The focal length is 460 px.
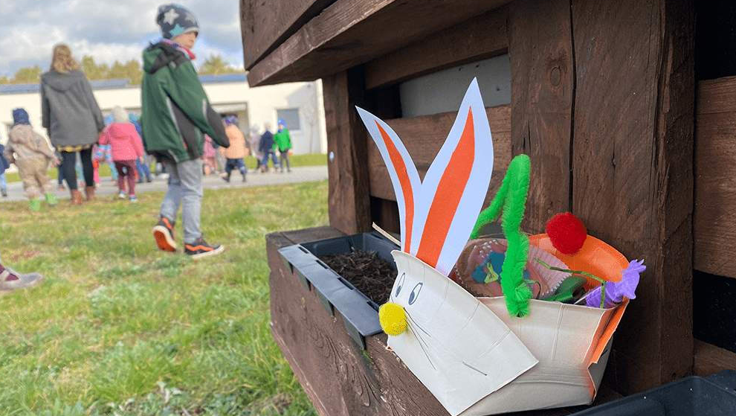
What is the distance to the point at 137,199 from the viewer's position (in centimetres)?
780

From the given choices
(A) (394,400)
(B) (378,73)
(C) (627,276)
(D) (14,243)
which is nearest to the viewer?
(C) (627,276)

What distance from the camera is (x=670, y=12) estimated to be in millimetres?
689

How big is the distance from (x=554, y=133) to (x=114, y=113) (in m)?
8.94

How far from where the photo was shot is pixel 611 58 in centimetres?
77

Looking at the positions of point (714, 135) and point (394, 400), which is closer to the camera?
point (714, 135)

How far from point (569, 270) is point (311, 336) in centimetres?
100

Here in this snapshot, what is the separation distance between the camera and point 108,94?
26.9 meters

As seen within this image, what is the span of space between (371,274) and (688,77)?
3.19 ft

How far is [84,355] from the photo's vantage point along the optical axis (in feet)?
7.14

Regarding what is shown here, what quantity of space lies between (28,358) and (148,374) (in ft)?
2.30

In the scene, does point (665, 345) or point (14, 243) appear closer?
point (665, 345)

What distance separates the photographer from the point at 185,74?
3575 millimetres

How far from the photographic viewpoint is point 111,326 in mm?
2510

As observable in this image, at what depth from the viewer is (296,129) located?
98.0ft

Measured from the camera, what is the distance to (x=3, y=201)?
8.30 metres

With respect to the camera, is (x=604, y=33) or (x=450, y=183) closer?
(x=450, y=183)

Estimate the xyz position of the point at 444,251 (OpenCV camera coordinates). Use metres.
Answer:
(0.11, 0.06, 0.69)

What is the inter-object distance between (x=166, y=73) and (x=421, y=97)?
103 inches

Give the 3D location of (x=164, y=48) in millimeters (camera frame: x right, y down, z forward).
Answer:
(-1573, -1230, 3548)

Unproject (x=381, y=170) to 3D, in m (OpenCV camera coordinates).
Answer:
(0.05, -0.14, 1.77)

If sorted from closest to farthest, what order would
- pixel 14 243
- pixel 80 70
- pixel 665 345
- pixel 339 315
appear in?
pixel 665 345 < pixel 339 315 < pixel 14 243 < pixel 80 70

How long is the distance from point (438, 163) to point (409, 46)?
862 mm
